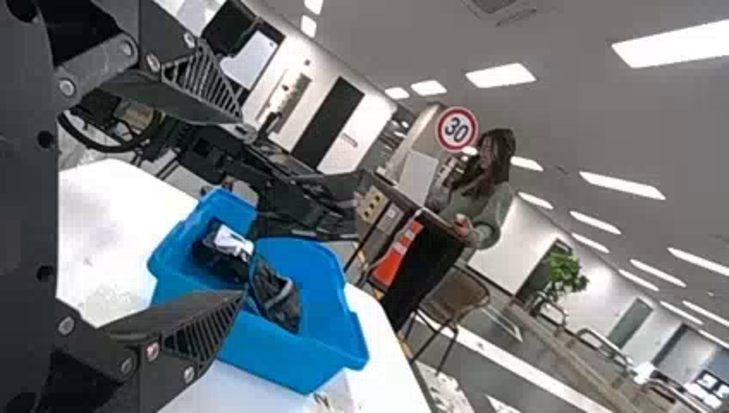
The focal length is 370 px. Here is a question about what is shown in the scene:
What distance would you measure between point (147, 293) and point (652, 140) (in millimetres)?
4241

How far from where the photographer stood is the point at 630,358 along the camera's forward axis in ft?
19.88

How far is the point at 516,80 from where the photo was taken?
156.20 inches

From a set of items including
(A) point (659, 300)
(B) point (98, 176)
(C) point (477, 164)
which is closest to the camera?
(B) point (98, 176)

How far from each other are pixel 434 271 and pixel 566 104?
9.235 ft

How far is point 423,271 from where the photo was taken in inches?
80.93

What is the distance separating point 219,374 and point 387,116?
685.1 cm

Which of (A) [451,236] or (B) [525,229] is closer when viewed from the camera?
(A) [451,236]

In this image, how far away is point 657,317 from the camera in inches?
241.78

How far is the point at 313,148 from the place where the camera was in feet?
22.86

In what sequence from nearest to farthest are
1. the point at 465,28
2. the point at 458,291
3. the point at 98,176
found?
the point at 98,176
the point at 458,291
the point at 465,28

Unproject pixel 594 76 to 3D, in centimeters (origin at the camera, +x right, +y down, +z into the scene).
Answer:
(192.5, -110.3, 317.6)

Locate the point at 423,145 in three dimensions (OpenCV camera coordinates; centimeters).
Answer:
(88.8, -97.7, 612.5)

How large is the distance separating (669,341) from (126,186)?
7870 millimetres

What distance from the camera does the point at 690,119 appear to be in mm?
2914

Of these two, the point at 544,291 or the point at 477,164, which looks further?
the point at 544,291

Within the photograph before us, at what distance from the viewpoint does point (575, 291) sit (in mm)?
6567

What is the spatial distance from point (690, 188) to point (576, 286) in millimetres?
3290

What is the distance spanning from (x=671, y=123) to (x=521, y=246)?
4104mm

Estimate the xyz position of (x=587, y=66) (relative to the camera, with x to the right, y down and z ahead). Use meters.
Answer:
(1.827, -1.167, 3.110)

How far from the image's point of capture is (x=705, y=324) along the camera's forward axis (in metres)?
5.91

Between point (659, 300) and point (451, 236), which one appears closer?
point (451, 236)

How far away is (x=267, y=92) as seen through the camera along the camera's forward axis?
6758 mm
